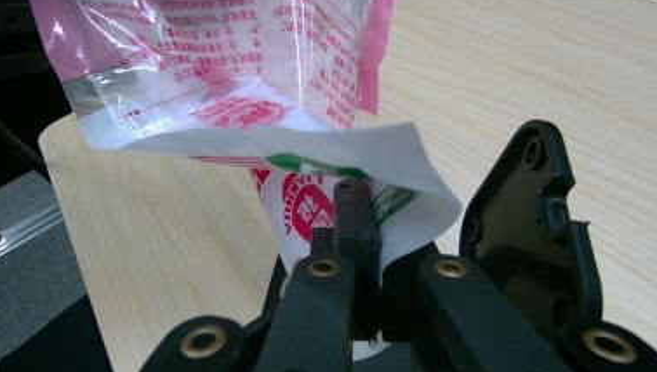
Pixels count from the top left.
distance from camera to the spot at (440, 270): 7.3 centimetres
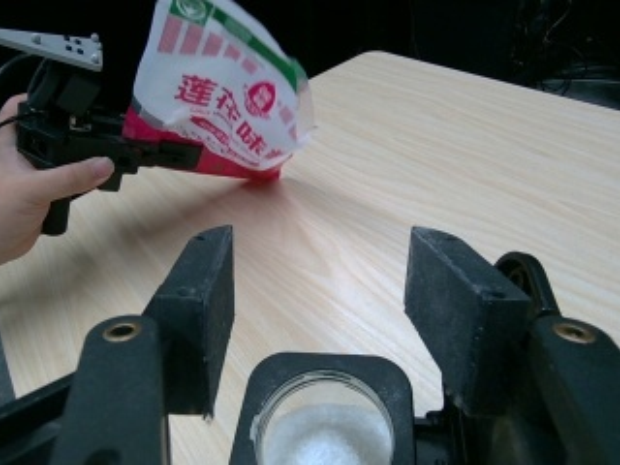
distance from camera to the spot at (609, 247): 32.8 centimetres
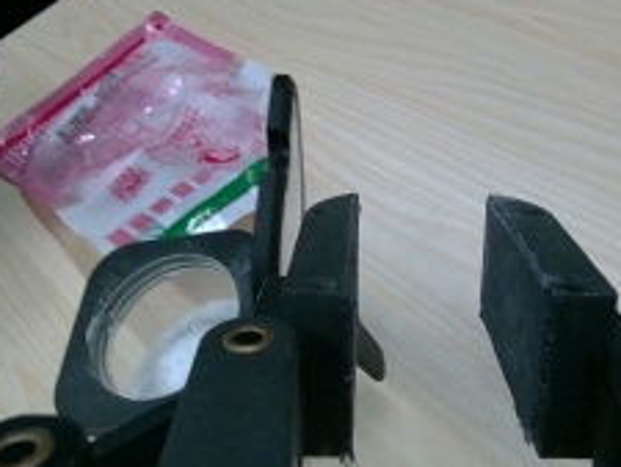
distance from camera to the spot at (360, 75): 38.9 centimetres
